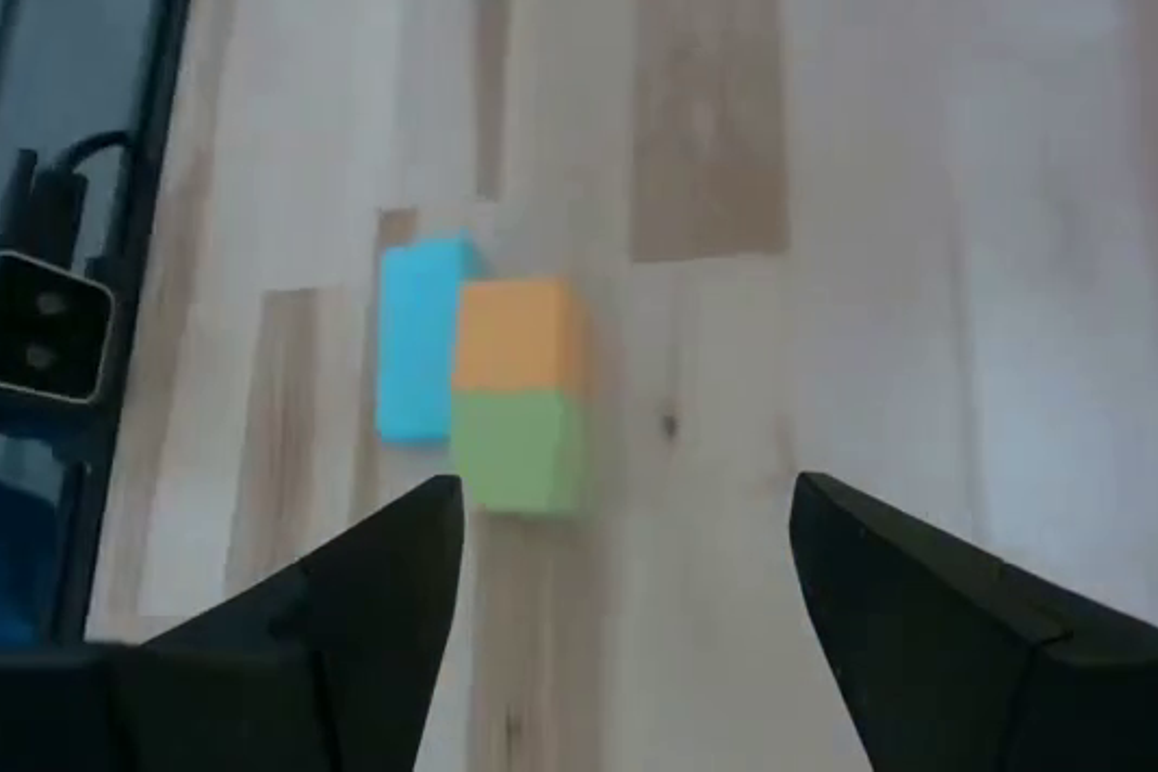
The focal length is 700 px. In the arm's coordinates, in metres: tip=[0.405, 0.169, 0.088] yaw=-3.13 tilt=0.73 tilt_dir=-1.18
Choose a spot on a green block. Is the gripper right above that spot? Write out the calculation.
Green block: at (519, 428)
Going straight down, the gripper lands at: (707, 547)
Gap right in the picture ≈ -0.041 m
Gap up in the picture ≈ 0.028 m
Picture right, in the arm's axes = (cos(yaw), sin(yaw)) = (cos(-3.13), sin(-3.13)) = (-1.000, -0.012)
Picture up, in the arm's axes = (-sin(yaw), cos(yaw)) = (0.012, -1.000)
Move = gap right * picture right + gap up * picture up = -0.041 * (-1.000, -0.012) + 0.028 * (0.012, -1.000) = (0.041, -0.028) m
New position = tip + move = (0.405, 0.169) + (0.041, -0.028) = (0.446, 0.141) m
Distance to move = sqrt(0.041^2 + (-0.028)^2) = 0.050 m
Lined up (within 0.02 m)? 0.050 >= 0.02, so no
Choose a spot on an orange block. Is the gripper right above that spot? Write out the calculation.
Orange block: at (519, 352)
Going straight down, the gripper lands at: (707, 547)
Gap right in the picture ≈ -0.041 m
Gap up in the picture ≈ 0.048 m
Picture right, in the arm's axes = (cos(yaw), sin(yaw)) = (cos(-3.13), sin(-3.13)) = (-1.000, -0.012)
Picture up, in the arm's axes = (-sin(yaw), cos(yaw)) = (0.012, -1.000)
Move = gap right * picture right + gap up * picture up = -0.041 * (-1.000, -0.012) + 0.048 * (0.012, -1.000) = (0.042, -0.048) m
New position = tip + move = (0.405, 0.169) + (0.042, -0.048) = (0.447, 0.121) m
Distance to move = sqrt(0.042^2 + (-0.048)^2) = 0.064 m
Lined up (within 0.02 m)? 0.064 >= 0.02, so no
